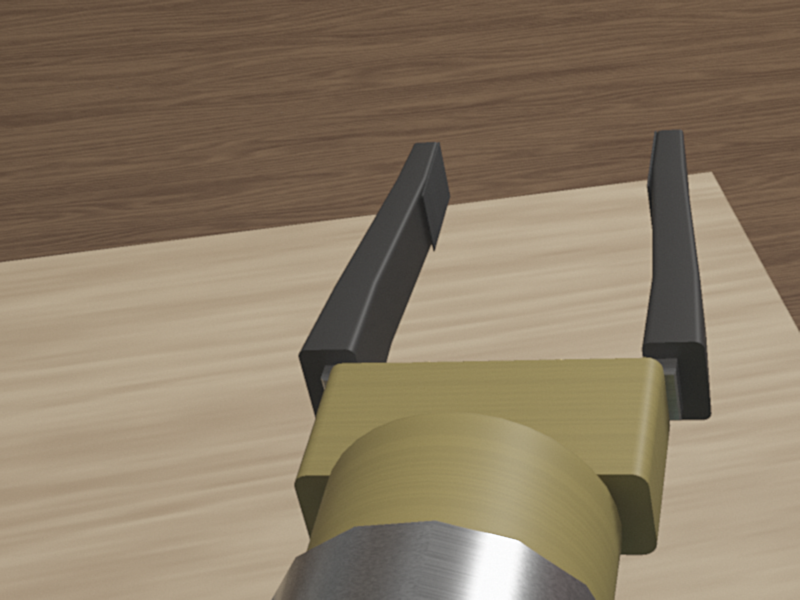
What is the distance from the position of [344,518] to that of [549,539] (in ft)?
0.15

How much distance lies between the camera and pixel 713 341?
0.88 metres

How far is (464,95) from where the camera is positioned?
2301mm

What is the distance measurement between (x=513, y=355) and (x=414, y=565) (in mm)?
480

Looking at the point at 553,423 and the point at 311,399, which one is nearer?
the point at 553,423

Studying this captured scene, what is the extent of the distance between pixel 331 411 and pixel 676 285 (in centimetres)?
9.6

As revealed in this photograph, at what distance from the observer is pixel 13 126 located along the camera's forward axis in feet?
7.07

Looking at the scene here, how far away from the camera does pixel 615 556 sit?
0.42 m

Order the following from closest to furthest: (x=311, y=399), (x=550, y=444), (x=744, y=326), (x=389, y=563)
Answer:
1. (x=389, y=563)
2. (x=550, y=444)
3. (x=311, y=399)
4. (x=744, y=326)

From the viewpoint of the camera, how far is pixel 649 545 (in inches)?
17.33

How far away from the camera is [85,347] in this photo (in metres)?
0.82

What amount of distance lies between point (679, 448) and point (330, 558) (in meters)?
0.47

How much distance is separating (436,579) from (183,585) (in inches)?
15.44

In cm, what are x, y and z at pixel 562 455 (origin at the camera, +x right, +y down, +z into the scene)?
(3.7, 3.5, 41.9)

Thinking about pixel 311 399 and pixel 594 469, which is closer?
pixel 594 469

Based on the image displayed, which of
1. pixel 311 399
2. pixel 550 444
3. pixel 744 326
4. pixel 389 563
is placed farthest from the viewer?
pixel 744 326

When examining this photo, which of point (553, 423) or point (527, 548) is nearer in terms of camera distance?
point (527, 548)

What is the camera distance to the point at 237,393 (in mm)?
818

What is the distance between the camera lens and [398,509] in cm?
39.9

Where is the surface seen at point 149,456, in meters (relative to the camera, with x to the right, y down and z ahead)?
(-0.106, 0.066, 0.790)

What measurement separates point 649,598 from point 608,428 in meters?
0.36

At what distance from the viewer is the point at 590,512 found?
1.363ft

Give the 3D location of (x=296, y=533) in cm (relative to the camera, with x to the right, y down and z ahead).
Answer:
(-4.3, 9.7, 77.6)
